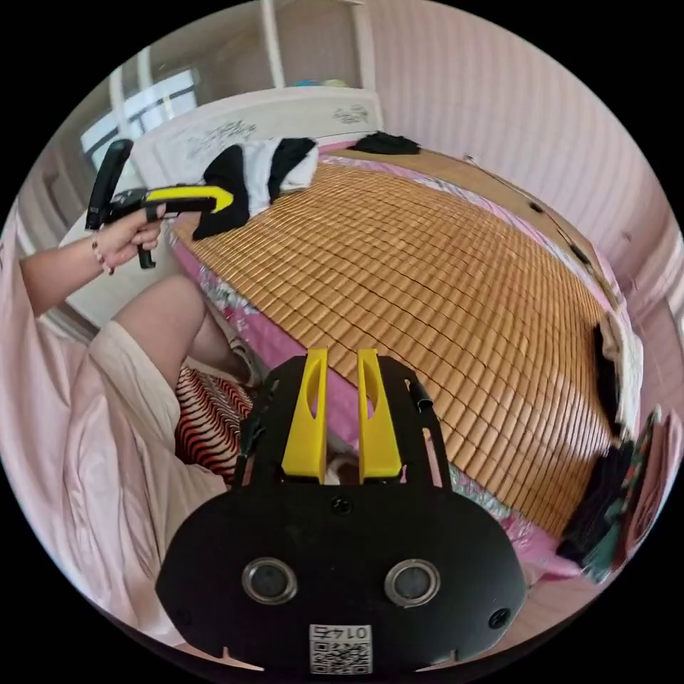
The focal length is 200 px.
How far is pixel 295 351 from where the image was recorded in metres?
0.35

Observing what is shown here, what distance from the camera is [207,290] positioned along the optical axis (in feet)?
1.55
